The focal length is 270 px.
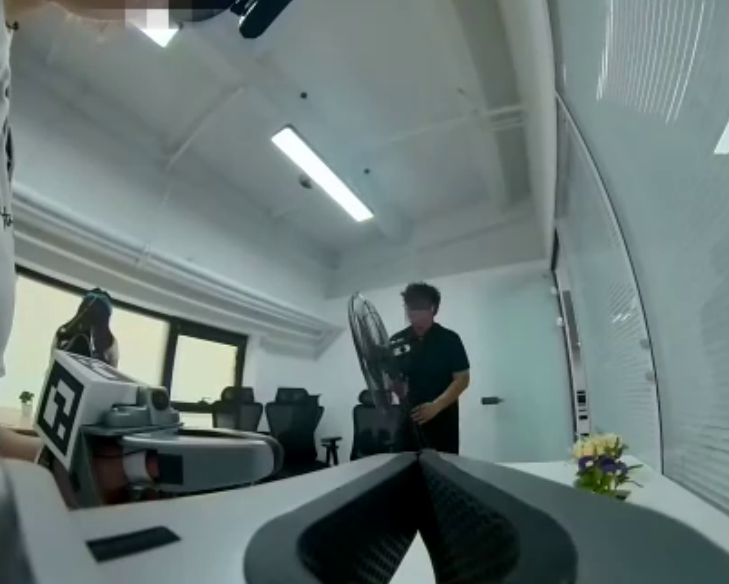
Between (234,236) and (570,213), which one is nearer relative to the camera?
(570,213)

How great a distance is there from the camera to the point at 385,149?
272.4 cm

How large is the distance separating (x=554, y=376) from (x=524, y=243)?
1.550 m

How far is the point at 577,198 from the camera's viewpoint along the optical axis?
3.744ft

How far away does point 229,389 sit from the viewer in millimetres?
2603

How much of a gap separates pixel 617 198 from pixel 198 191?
3.439 m

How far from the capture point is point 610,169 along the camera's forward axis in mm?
647

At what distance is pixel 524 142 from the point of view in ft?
7.771

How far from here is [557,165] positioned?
4.424 feet

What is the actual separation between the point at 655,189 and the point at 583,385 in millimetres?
2362

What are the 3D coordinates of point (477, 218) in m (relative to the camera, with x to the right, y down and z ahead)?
(1.431, -0.979, 3.296)

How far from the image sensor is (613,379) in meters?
0.823

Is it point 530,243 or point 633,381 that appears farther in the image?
point 530,243

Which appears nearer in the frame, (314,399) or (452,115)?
(452,115)

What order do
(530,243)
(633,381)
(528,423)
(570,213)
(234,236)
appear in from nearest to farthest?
1. (633,381)
2. (570,213)
3. (528,423)
4. (530,243)
5. (234,236)

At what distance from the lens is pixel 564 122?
3.448 ft

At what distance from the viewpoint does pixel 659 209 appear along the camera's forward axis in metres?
0.412

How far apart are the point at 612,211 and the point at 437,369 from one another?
3.812 feet

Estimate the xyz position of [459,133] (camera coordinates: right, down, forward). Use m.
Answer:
(0.873, -1.590, 2.415)

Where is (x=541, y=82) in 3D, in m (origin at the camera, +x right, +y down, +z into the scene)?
(0.897, -1.192, 1.120)

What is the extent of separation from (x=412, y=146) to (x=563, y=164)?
1656 millimetres

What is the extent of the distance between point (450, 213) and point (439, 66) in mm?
1970

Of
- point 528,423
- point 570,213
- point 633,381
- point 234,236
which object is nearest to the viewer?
point 633,381
